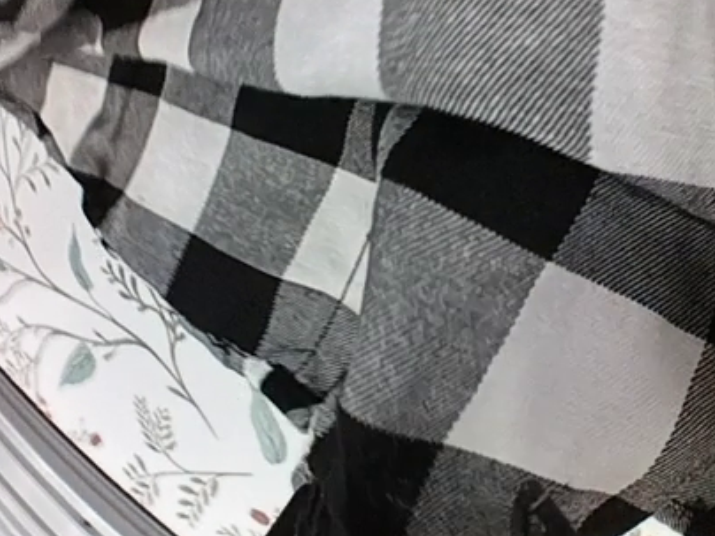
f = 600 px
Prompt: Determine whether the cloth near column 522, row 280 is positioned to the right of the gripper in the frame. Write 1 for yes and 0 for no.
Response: 1

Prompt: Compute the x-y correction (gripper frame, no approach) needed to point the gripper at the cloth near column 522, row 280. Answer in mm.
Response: 20 mm to the right; 26 mm up

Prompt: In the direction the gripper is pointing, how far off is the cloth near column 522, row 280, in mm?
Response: 32 mm

